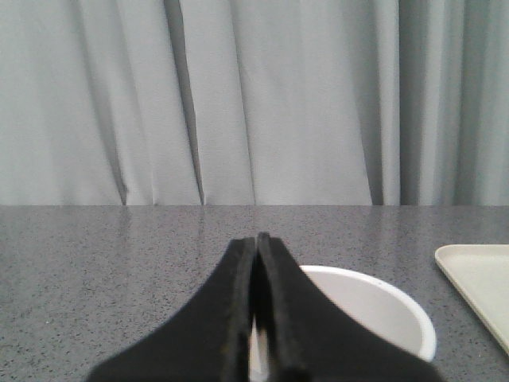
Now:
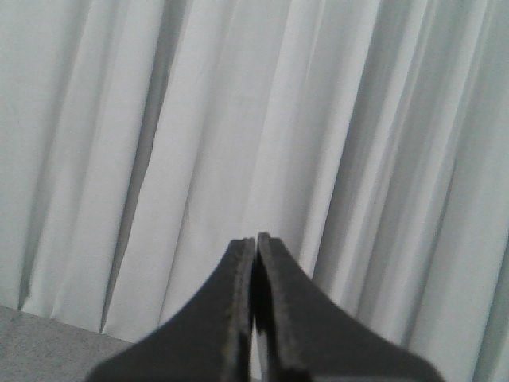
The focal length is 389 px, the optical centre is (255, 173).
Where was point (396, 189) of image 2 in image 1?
out of view
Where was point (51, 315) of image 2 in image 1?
[153, 201]
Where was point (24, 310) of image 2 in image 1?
[128, 204]
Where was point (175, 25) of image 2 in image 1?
out of view
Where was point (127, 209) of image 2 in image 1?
[182, 82]
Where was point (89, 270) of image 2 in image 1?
[170, 151]
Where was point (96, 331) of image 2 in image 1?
[198, 203]
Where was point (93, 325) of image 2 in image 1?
[194, 200]
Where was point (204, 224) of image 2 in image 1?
[264, 71]
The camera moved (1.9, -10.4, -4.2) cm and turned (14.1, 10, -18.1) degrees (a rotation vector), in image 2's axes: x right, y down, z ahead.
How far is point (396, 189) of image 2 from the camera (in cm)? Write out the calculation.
Same point in image 1: out of view, so can't triangulate
Depth: about 71.1 cm
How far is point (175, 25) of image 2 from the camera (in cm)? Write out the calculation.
Same point in image 1: out of view, so can't triangulate
Depth: about 68.7 cm
